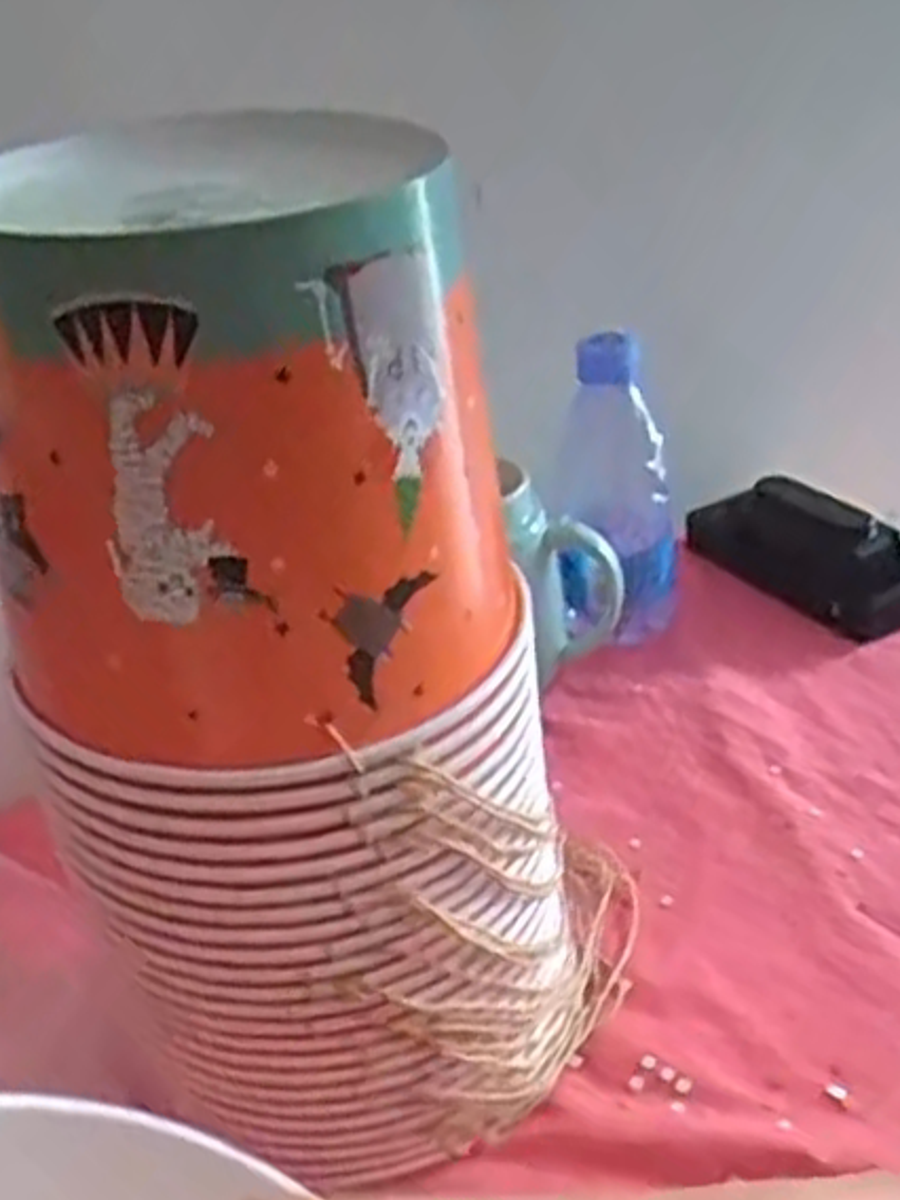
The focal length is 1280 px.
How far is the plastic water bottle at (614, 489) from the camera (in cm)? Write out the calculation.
Opposite edges: (587, 335), (632, 644)
Actual size ≈ 16.2 cm
Size in the image = √((632 − 587)² + (644 − 335)²) = 312 px
Depth = focal length × actual size ÷ size in the image = 1280 × 16.2 ÷ 312 = 66.5 cm
